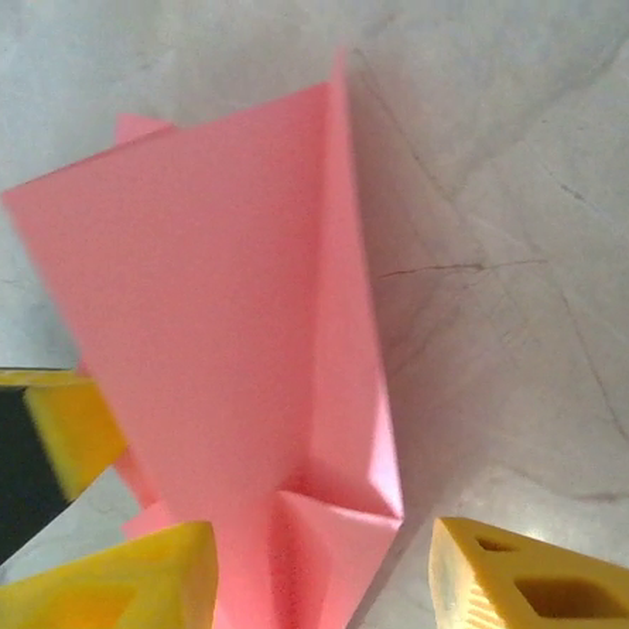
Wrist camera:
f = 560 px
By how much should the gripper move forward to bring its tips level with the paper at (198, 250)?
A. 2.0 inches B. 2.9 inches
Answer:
A
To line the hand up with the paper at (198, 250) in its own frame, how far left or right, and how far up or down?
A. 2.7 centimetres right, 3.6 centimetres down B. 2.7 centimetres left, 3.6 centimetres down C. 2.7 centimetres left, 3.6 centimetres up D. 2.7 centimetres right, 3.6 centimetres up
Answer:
C
